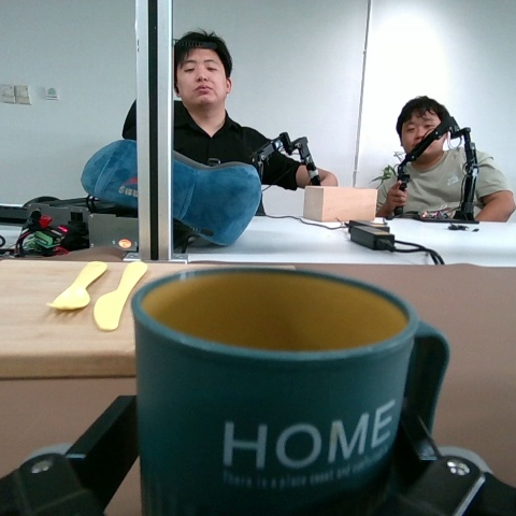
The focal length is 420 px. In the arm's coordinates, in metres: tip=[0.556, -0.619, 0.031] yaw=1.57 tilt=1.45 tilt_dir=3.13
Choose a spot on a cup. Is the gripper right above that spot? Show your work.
Cup: pixel (274, 398)
Where the gripper would land: (263, 420)
Error right in the image ≈ 0.004 m
Error up in the image ≈ -0.069 m (measured in the arm's xy plane; from this camera angle, the point appears above the landing spot)
Image right, in the arm's axes = (cos(yaw), sin(yaw)) = (cos(1.57), sin(1.57)) = (0.001, 1.000)
Image up, in the arm's axes = (-sin(yaw), cos(yaw)) = (-1.000, 0.001)
Move = error right * image right + error up * image up = 0.004 * (0.001, 1.000) + (-0.069) * (-1.000, 0.001) = (0.069, 0.004) m
Goal = tip + move = (0.556, -0.619) + (0.069, 0.004) = (0.625, -0.615) m
Length of the move = sqrt(0.069^2 + 0.004^2) = 0.069 m
Lined up (within 0.02 m)? 0.069 >= 0.02, so no
